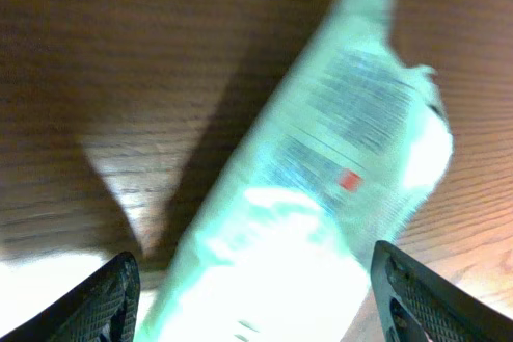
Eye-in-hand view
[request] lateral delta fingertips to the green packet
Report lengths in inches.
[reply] 1.1 inches to the right
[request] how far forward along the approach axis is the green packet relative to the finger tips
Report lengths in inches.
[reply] approximately 0.8 inches
